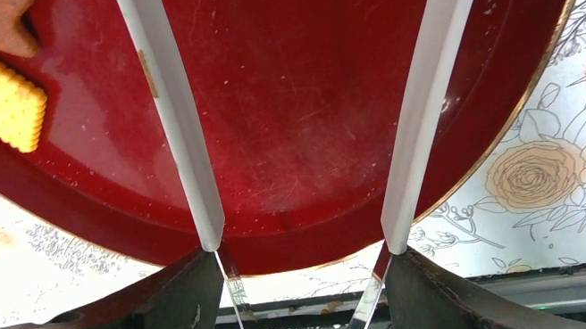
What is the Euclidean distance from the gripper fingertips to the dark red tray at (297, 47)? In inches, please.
That's about 3.1 inches.

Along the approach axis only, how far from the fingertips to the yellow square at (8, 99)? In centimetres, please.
7.9 centimetres along the approach axis.

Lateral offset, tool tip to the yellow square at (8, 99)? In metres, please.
About 0.148 metres left, I think.

